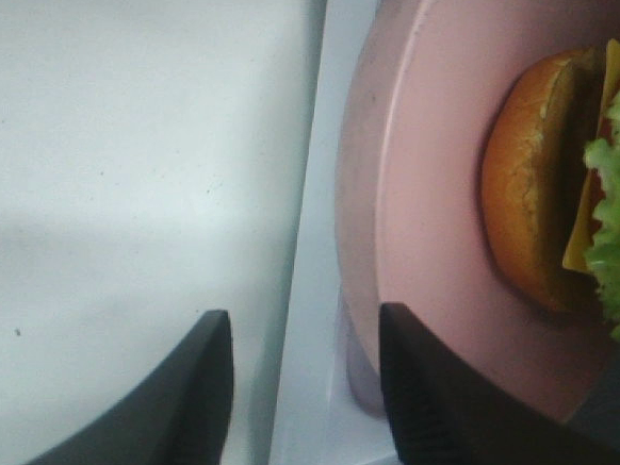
Which one is less deep in the scene, point (114,211) or the burger seen at (540,181)?
[A] point (114,211) [B] the burger seen at (540,181)
A
What's the depth of point (245,212) in this frame?
[A] 195 millimeters [B] 55 millimeters [C] 128 millimeters [D] 84 millimeters
A
What depth would a depth sensor at the camera report for point (219,199)?
[A] 43 millimeters [B] 188 millimeters [C] 90 millimeters
B
From this vantage point, how far off is point (133,359)?
[A] 181 millimeters [B] 360 millimeters [C] 91 millimeters
A
Camera-to-point (163,147) range?
[A] 170 millimeters [B] 91 millimeters
A
